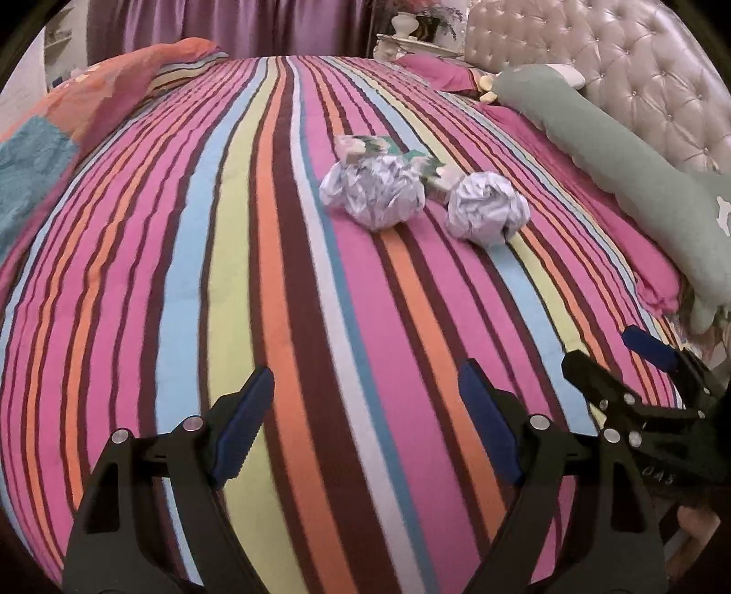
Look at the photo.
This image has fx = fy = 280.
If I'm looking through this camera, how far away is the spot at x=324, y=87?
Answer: From the viewpoint of this photo, the spot at x=324, y=87 is 19.9 in away.
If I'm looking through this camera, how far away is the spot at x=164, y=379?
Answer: From the viewpoint of this photo, the spot at x=164, y=379 is 5.4 in away.
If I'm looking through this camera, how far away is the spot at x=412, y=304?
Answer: From the viewpoint of this photo, the spot at x=412, y=304 is 7.8 in away.
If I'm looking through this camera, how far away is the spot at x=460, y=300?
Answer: From the viewpoint of this photo, the spot at x=460, y=300 is 8.2 in away.
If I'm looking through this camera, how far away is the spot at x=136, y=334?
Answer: From the viewpoint of this photo, the spot at x=136, y=334 is 5.8 in away.
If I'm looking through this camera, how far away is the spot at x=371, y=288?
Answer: From the viewpoint of this photo, the spot at x=371, y=288 is 7.9 in away.
